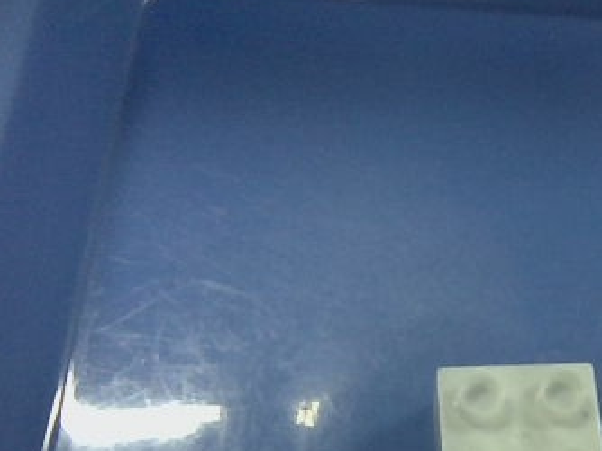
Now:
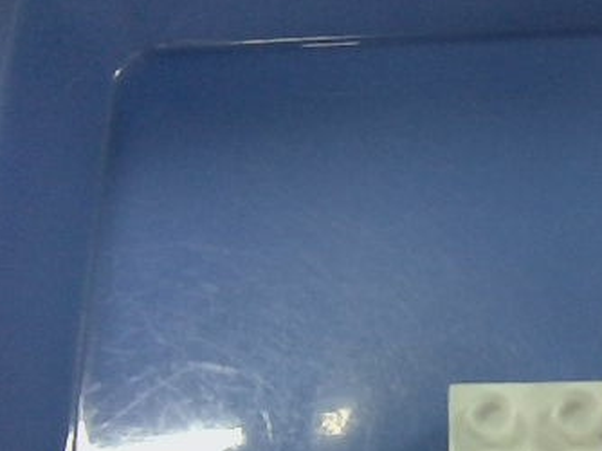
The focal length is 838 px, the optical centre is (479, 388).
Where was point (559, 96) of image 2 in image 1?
[567, 73]
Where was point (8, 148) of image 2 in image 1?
[37, 55]
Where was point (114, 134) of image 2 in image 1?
[137, 59]
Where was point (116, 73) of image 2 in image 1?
out of view
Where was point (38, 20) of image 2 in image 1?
out of view
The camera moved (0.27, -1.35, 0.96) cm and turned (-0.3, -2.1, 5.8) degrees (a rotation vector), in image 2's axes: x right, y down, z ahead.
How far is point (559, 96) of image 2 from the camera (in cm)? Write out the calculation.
In image 1: (567, 73)
Lens distortion: small
Without the rotation = (567, 73) rotated by (0.3, 2.1, -5.8) degrees = (566, 58)
Disparity in y = 58 − 96 = -38 px
Pixels from centre = 58 − 388 = -330 px
Depth = (focal length × move down − pixels from centre × move ahead) ÷ disparity = (838 × (-1.35) − (-330) × 0.96) ÷ (-38) = (-1131.3 − (-316.8)) ÷ (-38) = -814.5 ÷ (-38) = 21.4 cm
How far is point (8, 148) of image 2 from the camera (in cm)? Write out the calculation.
In image 1: (37, 55)
Lens distortion: small
Without the rotation = (37, 55) rotated by (0.3, 2.1, -5.8) degrees = (44, 100)
Disparity in y = 100 − 148 = -48 px
Pixels from centre = 100 − 388 = -288 px
Depth = (focal length × move down − pixels from centre × move ahead) ÷ disparity = (838 × (-1.35) − (-288) × 0.96) ÷ (-48) = (-1131.3 − (-276.48)) ÷ (-48) = -854.82 ÷ (-48) = 17.8 cm
